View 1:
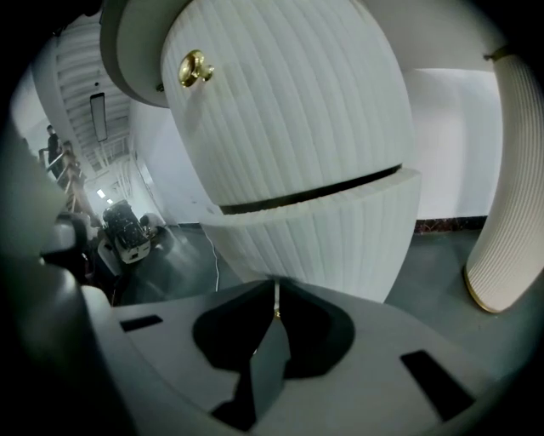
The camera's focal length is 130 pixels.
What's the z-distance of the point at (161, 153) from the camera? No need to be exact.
4 feet.
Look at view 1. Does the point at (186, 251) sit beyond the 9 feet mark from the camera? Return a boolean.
False
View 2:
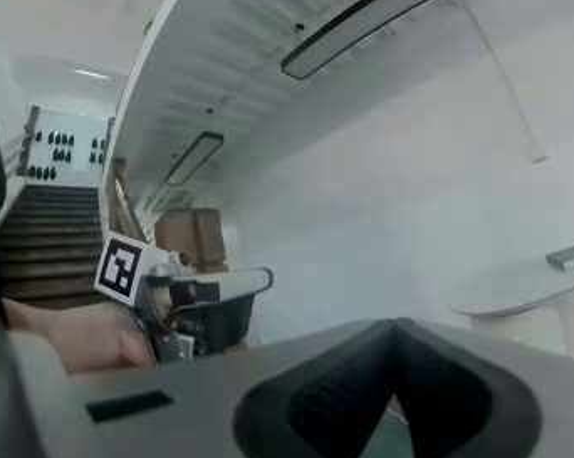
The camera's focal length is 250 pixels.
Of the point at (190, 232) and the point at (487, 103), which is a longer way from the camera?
The point at (487, 103).
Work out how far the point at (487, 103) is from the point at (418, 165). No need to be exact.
2 feet.
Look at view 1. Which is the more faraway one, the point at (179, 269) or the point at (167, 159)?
The point at (167, 159).
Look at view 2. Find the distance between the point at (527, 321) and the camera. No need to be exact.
2 feet.
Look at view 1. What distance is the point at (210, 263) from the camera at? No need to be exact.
3 feet.
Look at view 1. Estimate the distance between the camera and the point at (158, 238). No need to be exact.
7 feet.
